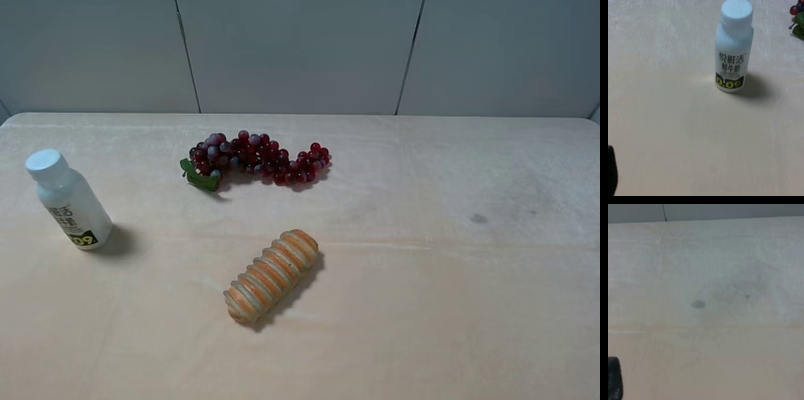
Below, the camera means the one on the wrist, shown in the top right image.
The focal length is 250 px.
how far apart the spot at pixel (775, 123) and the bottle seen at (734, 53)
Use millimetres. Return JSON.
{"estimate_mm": 122}

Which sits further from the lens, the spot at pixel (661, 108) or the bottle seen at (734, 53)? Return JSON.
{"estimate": "spot at pixel (661, 108)"}

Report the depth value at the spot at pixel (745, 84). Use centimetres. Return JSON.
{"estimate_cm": 41.1}

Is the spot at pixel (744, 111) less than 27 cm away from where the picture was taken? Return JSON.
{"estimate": false}

